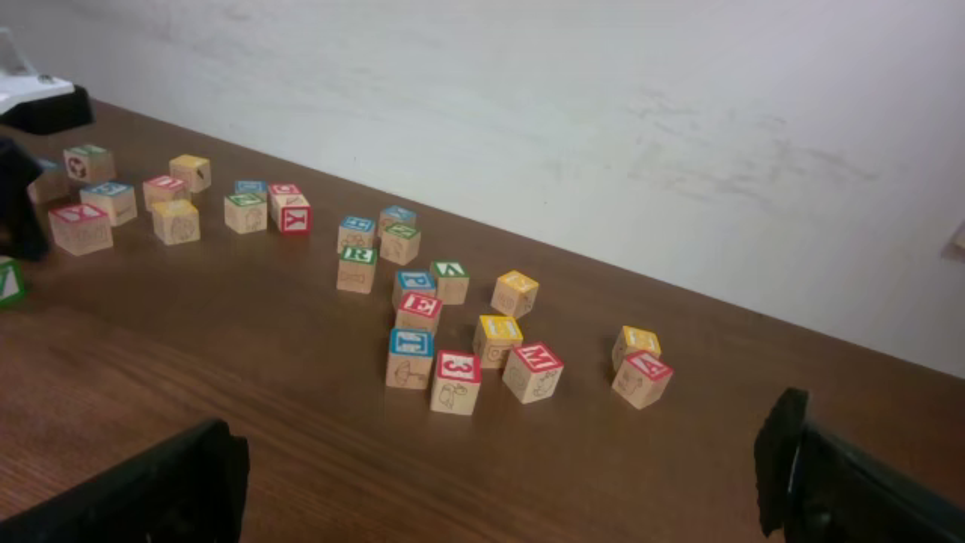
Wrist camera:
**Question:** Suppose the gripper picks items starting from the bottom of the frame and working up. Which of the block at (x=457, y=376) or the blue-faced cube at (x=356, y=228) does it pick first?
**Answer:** The block

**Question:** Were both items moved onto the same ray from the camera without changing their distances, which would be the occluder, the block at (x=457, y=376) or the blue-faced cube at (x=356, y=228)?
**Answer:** The block

